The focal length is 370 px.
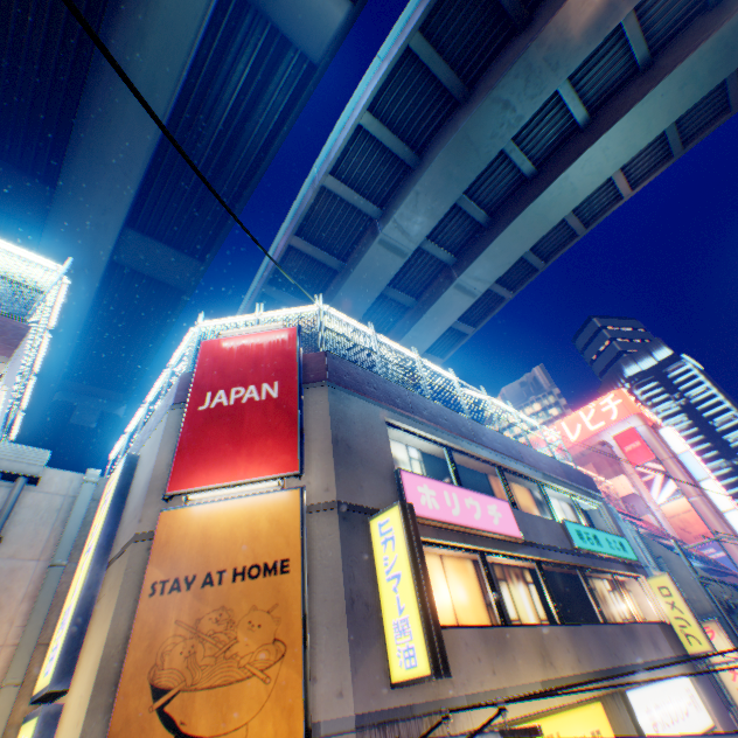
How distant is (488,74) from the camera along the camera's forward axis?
15.4 metres

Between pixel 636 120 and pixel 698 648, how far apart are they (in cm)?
2103

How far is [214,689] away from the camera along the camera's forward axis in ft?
17.0

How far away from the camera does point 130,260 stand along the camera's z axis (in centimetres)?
2036

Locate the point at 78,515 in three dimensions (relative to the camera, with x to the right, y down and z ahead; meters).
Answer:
(-7.26, 3.67, 9.34)

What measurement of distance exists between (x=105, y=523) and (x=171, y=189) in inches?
648

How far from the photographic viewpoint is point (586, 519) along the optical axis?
1660cm

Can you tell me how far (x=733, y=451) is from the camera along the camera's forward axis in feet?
257

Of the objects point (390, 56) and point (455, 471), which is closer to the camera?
point (455, 471)

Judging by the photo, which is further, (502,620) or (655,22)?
(655,22)

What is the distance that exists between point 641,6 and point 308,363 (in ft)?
63.7

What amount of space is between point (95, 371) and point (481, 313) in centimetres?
2749

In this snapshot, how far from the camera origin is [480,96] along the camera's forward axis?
50.1ft

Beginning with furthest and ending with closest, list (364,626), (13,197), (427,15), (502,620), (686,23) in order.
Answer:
(13,197)
(686,23)
(427,15)
(502,620)
(364,626)

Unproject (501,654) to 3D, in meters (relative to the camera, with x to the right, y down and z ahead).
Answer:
(2.65, 5.71, 7.50)

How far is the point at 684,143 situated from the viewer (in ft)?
62.8

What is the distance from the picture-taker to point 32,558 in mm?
8422

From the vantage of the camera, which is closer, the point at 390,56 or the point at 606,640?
the point at 606,640

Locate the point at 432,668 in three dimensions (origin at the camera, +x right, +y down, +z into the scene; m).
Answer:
(0.89, 4.18, 5.23)

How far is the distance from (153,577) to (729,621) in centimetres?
2276

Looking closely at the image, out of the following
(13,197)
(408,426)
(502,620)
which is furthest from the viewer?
(13,197)

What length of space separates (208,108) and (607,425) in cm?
5374

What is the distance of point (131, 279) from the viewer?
852 inches
